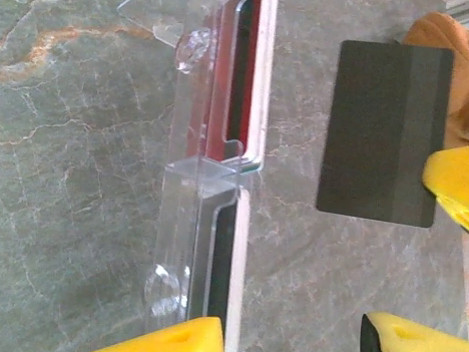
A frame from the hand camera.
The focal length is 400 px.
Operator: How long is the black card seen at [386, 126] please?
[1] 8.2 centimetres
[2] 5.6 centimetres
Robot: [1] 8.2 centimetres
Operator: What's the camera depth reading for the black card seen at [386, 126]?
[1] 30.3 centimetres
[2] 51.0 centimetres
[3] 10.7 centimetres
[4] 18.0 centimetres
Robot: [4] 18.0 centimetres
Operator: Is the black card seen at [386, 126]'s width under 3.5 centimetres?
[1] Yes
[2] No
Robot: [2] No
